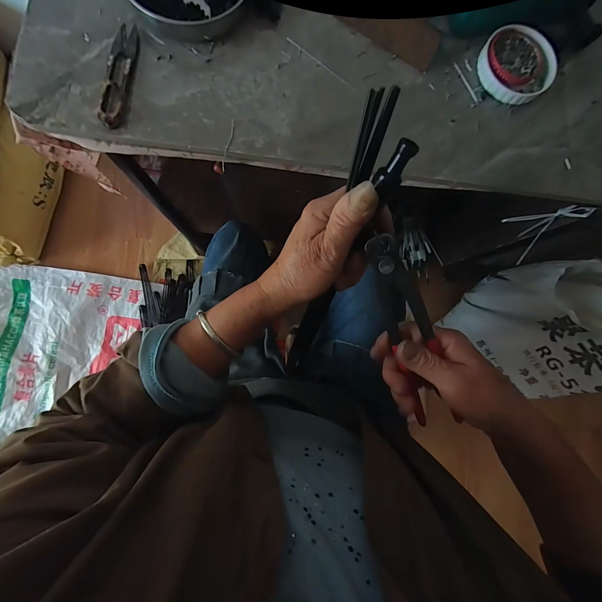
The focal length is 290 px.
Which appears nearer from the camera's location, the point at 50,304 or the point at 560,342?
the point at 560,342

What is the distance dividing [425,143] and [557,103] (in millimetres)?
188

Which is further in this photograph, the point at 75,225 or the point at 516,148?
the point at 75,225

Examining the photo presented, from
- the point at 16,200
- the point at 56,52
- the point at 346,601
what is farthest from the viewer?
the point at 16,200

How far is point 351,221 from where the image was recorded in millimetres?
205

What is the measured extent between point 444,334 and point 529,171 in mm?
258

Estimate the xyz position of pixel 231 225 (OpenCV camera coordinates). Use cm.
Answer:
(-13.7, -15.0, 58.1)

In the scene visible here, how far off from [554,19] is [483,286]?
750 mm

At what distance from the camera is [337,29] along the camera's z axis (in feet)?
1.133

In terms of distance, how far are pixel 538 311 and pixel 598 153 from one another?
23.49 inches

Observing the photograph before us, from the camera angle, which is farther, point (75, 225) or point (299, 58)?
point (75, 225)

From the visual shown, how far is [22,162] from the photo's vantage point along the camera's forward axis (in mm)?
907

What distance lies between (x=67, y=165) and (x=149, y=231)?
2.400ft

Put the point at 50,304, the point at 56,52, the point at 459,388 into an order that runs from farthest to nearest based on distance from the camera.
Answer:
the point at 50,304 → the point at 56,52 → the point at 459,388

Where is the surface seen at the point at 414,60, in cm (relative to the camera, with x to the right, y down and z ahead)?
(13.5, -28.6, 34.7)

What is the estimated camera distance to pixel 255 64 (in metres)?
0.331

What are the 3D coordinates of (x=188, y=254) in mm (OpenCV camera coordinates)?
(-402, -166, 1041)

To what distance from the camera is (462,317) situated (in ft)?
3.363

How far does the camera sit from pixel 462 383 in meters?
0.234

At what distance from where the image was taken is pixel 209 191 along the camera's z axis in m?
0.936

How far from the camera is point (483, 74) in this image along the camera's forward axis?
0.350 meters

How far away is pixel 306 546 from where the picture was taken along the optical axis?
16.7cm

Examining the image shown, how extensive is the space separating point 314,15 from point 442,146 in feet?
0.703
